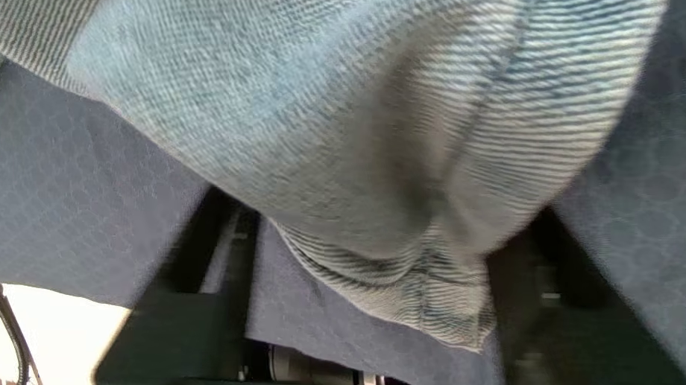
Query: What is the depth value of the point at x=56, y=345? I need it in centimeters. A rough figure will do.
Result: Approximately 119cm.
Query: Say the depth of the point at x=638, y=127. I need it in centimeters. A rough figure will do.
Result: Looks like 11cm.
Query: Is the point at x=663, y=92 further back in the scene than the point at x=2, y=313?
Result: No
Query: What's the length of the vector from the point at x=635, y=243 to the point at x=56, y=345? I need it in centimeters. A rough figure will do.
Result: They're about 138cm apart.
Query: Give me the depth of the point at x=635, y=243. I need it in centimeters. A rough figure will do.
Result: I'd say 13cm.
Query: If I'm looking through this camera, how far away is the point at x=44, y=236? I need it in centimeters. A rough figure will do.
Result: The point at x=44, y=236 sits about 21cm away.
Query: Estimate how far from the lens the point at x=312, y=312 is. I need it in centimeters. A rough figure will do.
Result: That's 18cm.
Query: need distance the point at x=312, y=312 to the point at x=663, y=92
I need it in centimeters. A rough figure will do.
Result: Around 13cm, point to point.
